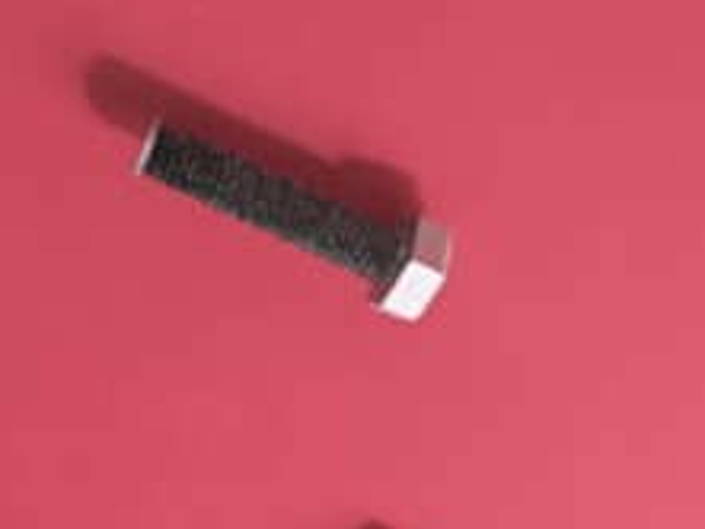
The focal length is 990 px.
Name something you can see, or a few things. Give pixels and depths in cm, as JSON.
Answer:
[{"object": "bolt", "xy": [304, 218], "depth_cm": 24.7}]

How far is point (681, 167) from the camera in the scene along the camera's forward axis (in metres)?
0.267

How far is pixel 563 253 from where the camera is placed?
27.7cm

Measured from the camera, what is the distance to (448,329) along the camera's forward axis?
287 millimetres

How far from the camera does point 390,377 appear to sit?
0.294 meters

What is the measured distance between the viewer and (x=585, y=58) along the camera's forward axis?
0.825ft
